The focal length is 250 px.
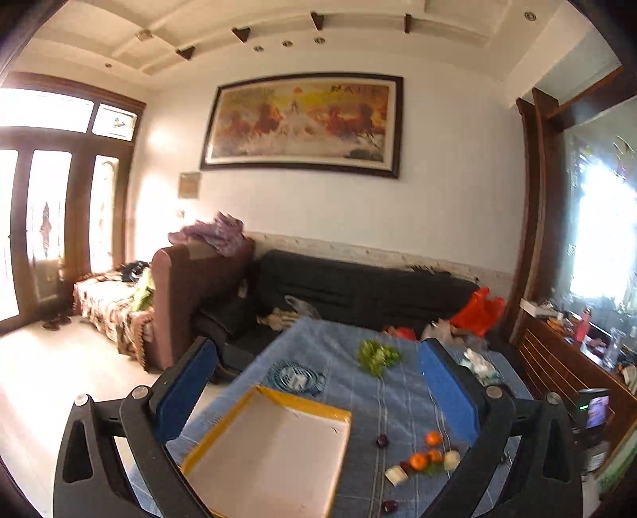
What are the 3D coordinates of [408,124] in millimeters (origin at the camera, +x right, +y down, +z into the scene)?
(740, -1167, 1646)

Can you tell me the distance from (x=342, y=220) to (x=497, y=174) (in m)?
1.42

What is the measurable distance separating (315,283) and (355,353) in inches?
41.56

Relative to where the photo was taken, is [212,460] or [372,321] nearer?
[212,460]

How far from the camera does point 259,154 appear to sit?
1968 mm

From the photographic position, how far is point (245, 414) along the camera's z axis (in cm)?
43.7

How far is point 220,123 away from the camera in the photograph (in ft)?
6.58

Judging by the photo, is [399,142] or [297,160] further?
[297,160]

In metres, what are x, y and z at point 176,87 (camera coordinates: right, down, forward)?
(-1.776, -2.273, 2.060)

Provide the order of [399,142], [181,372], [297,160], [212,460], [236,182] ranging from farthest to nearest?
1. [236,182]
2. [297,160]
3. [399,142]
4. [212,460]
5. [181,372]

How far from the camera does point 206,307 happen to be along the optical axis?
1446 millimetres

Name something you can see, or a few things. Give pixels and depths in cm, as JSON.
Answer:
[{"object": "shallow tray", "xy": [275, 450], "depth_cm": 36.2}, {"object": "counter", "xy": [398, 395], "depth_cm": 56.3}, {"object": "black sofa", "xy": [358, 291], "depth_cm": 172.3}]

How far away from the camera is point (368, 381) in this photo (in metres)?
0.62

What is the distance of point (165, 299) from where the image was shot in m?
1.22

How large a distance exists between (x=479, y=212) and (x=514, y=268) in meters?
0.60

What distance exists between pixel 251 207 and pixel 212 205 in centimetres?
44.9

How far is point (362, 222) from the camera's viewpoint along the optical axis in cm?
188.3

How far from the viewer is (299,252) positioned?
2.01 meters
